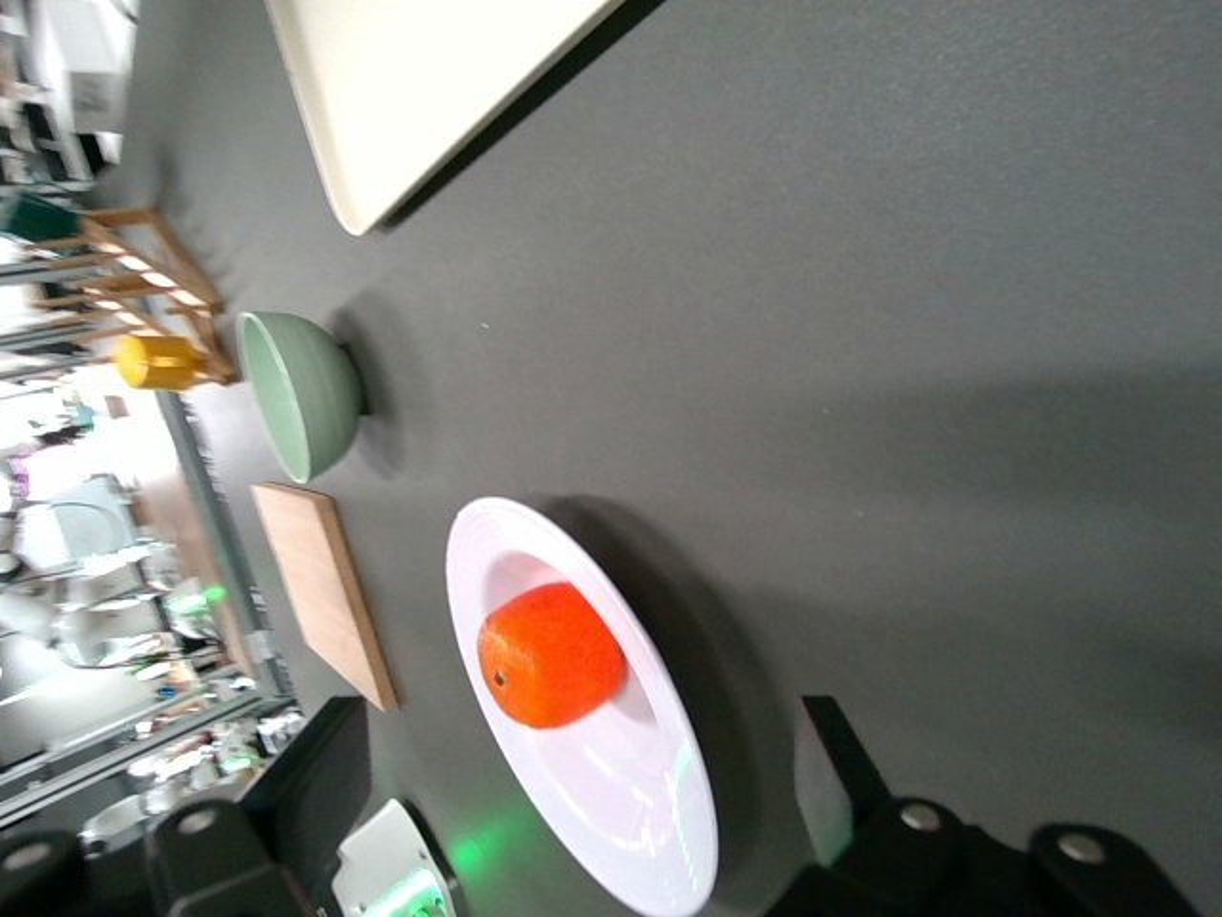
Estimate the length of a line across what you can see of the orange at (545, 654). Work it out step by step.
Physical size ≈ 6.3 cm
Endpoints: (509, 600), (585, 713)
Apparent size = √((585 - 509)² + (713 - 600)²) = 136 px
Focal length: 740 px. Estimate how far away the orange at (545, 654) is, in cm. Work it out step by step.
Distance from the camera = focal length × physical size / apparent size = 740 × 6.3 / 136 = 34.3 cm
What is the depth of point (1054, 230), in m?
0.164
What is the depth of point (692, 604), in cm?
31.4
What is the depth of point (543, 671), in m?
0.329
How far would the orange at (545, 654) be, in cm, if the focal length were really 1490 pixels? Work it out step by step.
Distance from the camera = focal length × physical size / apparent size = 1490 × 6.3 / 136 = 69.0 cm
